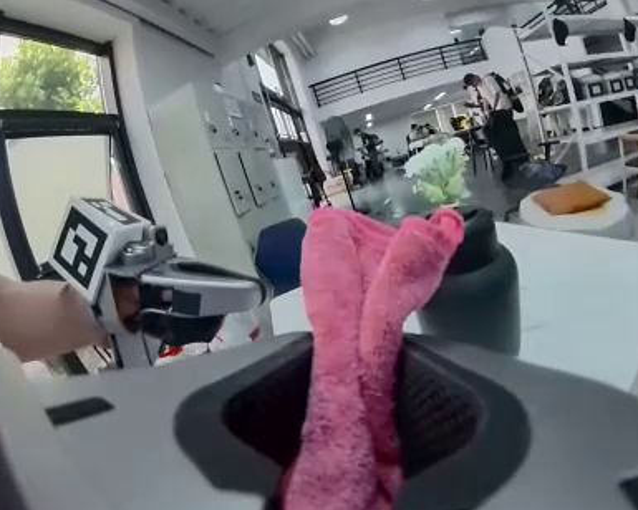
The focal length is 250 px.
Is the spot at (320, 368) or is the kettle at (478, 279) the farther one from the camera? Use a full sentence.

Checking the spot at (320, 368) against the kettle at (478, 279), the farther from the camera turns out to be the kettle at (478, 279).

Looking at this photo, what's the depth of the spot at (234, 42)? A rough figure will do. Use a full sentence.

The estimated depth of the spot at (234, 42) from the camera is 211 cm.

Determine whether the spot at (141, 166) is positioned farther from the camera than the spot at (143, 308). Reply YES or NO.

YES

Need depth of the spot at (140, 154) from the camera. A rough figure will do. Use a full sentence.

In this image, the depth of the spot at (140, 154) is roughly 152 cm.

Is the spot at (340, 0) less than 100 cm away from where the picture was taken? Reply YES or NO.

NO

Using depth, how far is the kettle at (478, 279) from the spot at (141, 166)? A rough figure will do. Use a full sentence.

The distance of the kettle at (478, 279) from the spot at (141, 166) is about 205 cm.

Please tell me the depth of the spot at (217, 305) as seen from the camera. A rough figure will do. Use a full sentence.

Along the camera's viewing axis, the spot at (217, 305) is 21 cm out.

